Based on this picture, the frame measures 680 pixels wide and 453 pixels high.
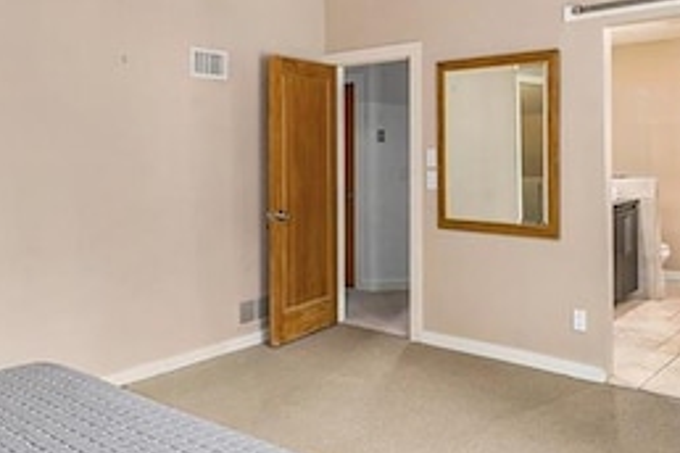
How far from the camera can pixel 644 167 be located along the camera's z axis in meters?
7.10

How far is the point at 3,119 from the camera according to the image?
360 centimetres

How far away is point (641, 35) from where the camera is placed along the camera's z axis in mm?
6601

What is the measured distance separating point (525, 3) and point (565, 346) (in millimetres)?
2171

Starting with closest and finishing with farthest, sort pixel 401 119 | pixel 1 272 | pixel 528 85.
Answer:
pixel 1 272 < pixel 528 85 < pixel 401 119

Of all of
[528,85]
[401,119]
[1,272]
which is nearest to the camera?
[1,272]

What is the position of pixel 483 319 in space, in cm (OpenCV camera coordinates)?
(98, 61, 464)

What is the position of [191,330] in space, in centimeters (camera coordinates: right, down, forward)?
(-97, 65, 459)

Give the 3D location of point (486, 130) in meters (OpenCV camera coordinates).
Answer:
(1.02, -0.68, 4.60)

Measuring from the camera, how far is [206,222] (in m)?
4.61

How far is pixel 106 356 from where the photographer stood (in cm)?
415

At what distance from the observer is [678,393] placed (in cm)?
386

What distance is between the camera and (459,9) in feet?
14.8

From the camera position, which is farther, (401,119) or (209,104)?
(401,119)

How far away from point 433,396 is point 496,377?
516 millimetres

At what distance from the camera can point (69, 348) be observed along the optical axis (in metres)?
3.98

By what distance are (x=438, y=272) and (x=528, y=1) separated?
77.0 inches

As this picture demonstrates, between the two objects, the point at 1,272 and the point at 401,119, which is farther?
the point at 401,119

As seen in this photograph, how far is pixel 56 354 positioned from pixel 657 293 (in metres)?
5.00

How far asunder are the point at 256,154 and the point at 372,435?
2.25m

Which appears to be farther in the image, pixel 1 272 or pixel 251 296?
pixel 251 296

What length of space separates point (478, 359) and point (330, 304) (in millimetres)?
1329

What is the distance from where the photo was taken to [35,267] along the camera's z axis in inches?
150
